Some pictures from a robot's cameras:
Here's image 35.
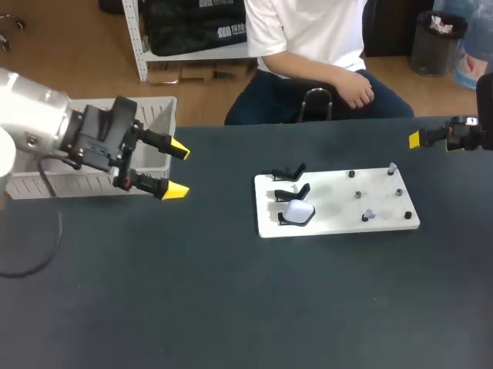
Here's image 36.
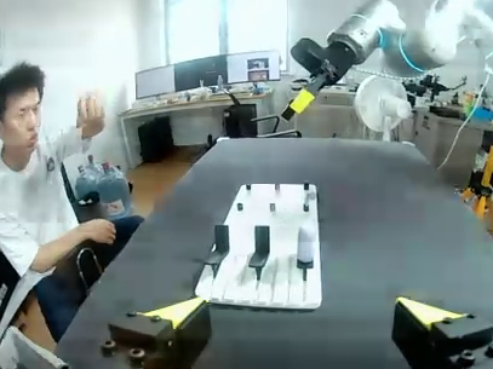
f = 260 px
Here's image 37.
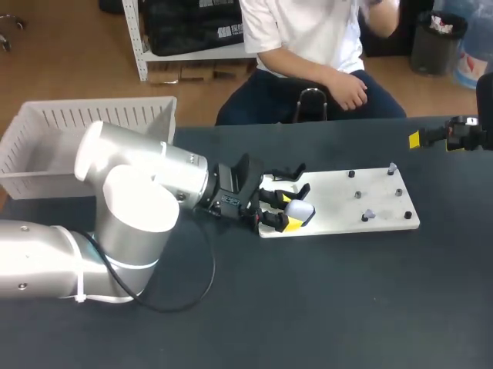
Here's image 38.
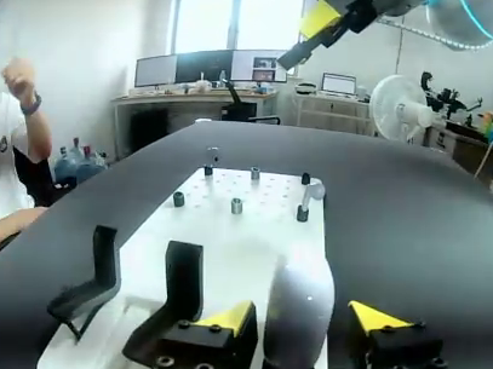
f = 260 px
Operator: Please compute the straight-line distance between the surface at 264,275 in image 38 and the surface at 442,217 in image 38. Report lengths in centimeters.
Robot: Approximately 22.8 centimeters
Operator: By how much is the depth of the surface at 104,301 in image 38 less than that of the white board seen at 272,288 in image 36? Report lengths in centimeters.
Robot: 16.2 centimeters
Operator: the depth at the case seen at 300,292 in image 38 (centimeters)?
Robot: Approximately 7.2 centimeters
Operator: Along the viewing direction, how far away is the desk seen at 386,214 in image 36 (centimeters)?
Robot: Approximately 40.3 centimeters
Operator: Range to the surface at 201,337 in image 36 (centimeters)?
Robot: Approximately 9.4 centimeters
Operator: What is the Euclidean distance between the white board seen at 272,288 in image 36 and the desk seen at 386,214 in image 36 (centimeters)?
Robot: Approximately 25.9 centimeters
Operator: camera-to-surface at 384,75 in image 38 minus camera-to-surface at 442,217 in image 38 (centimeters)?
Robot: Approximately 205.5 centimeters
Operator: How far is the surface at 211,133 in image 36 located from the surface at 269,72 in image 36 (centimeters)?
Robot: Approximately 113.7 centimeters
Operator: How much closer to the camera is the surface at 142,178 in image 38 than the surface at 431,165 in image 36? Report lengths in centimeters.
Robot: 24.3 centimeters
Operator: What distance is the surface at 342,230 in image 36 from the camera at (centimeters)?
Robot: Approximately 38.2 centimeters
